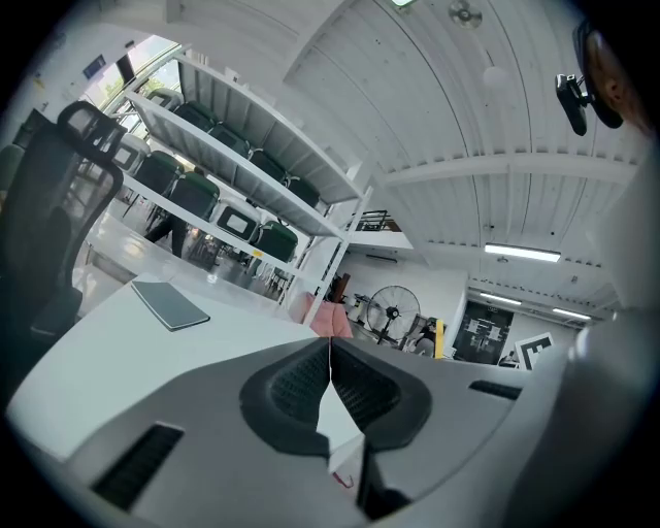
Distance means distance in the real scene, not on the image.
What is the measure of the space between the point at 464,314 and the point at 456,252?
12.085ft

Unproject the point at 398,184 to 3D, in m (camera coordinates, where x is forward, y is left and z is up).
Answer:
(2.117, -1.038, 1.193)

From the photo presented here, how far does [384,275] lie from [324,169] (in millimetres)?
4674

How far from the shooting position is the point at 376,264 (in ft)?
18.680

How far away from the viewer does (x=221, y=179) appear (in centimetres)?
118.2

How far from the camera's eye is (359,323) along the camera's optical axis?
511.1 cm

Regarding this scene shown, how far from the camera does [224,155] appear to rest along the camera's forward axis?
705mm

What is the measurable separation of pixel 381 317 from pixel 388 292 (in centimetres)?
44.5

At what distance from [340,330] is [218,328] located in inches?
65.60

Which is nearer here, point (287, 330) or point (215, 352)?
point (215, 352)

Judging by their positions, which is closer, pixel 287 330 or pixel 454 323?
pixel 287 330

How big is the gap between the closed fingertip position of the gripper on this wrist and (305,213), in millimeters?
1225

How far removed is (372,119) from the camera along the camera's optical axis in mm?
1489

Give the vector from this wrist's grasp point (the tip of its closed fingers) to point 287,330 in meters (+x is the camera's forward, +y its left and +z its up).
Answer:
(0.569, 0.206, -0.262)

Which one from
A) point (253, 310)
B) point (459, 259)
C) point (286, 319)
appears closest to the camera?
point (253, 310)

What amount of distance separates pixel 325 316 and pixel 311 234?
99.9 centimetres

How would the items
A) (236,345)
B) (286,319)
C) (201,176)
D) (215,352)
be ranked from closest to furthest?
(215,352) < (236,345) < (201,176) < (286,319)

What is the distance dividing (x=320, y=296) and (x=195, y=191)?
46.73 inches

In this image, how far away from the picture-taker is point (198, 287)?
92.6 centimetres

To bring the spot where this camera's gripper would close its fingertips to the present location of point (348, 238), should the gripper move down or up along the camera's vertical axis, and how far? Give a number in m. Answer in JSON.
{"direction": "up", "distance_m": 0.263}

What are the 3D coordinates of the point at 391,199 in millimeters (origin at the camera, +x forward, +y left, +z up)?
(2494, -1058, 1091)

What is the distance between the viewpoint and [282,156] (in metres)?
1.279

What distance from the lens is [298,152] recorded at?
1.154 metres

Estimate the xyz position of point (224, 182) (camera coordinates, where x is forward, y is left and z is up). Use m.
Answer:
(1.203, 0.986, 0.754)

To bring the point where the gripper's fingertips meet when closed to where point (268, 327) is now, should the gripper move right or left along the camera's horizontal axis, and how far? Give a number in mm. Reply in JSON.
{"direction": "left", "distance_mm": 268}

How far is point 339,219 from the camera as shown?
6.061 feet
